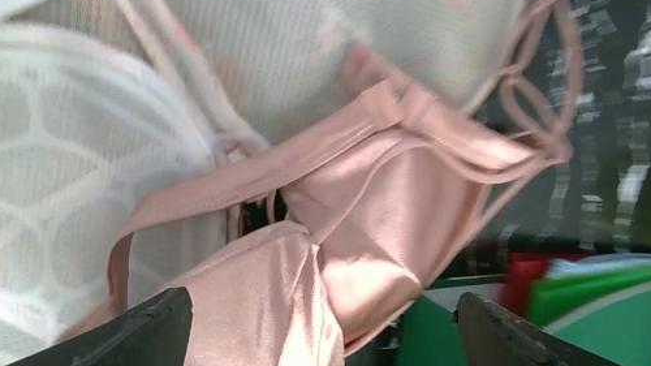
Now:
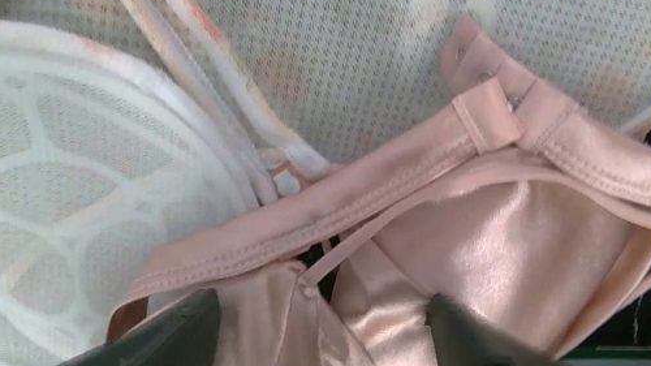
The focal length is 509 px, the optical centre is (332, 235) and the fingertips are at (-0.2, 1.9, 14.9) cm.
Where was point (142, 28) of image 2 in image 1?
[139, 36]
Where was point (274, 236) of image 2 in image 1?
[245, 183]
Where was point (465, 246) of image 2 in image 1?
[374, 194]
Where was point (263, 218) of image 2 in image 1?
[236, 170]
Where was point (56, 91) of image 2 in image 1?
[63, 82]
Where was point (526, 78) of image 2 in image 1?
[406, 80]
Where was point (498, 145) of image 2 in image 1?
[388, 125]
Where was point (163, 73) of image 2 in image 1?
[155, 70]
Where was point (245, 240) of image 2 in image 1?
[223, 186]
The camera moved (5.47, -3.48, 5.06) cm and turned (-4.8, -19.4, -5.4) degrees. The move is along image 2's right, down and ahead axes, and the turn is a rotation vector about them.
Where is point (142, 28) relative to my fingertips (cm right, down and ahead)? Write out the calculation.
Match in image 1: (139, 36)
Lens distortion: small
Without the rotation = (139, 36) rotated by (4.8, 19.4, 5.4) degrees = (337, -10)
Disparity in x = 337 − 142 = 195 px
Pixels from centre = 337 − 332 = 5 px
Depth = (focal length × move right − pixels from centre × move ahead) / disparity = (509 × 5.47 − 5 × 5.06) / 195 = (2784.23 − 25.3) / 195 = 2758.93 / 195 = 14.1 cm
Right of the camera = (x − centre x) × depth / focal length = (142 − 332) × 14.1 / 509 = -5.3 cm
Down from the camera = (y − centre y) × depth / focal length = (28 − 235) × 14.1 / 509 = -5.7 cm
Offset = (right, down, depth) − fingertips = (-5.3, -5.7, 14.1) − (-0.2, 1.9, 14.9) = (-5.1, -7.6, -0.8) cm
Would closing now pinch that exact spot? no
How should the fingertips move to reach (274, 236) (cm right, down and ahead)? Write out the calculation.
Match in image 1: (245, 183)
Lens distortion: small
Without the rotation = (245, 183) rotated by (4.8, 19.4, 5.4) degrees = (426, 139)
Disparity in x = 426 − 274 = 152 px
Pixels from centre = 426 − 332 = 94 px
Depth = (focal length × move right − pixels from centre × move ahead) / disparity = (509 × 5.47 − 94 × 5.06) / 152 = (2784.23 − 475.64) / 152 = 2308.59 / 152 = 15.2 cm
Right of the camera = (x − centre x) × depth / focal length = (274 − 332) × 15.2 / 509 = -1.7 cm
Down from the camera = (y − centre y) × depth / focal length = (236 − 235) × 15.2 / 509 = 0.0 cm
Offset = (right, down, depth) − fingertips = (-1.7, 0.0, 15.2) − (-0.2, 1.9, 14.9) = (-1.5, -1.9, 0.3) cm
Would closing now pinch that exact spot? no
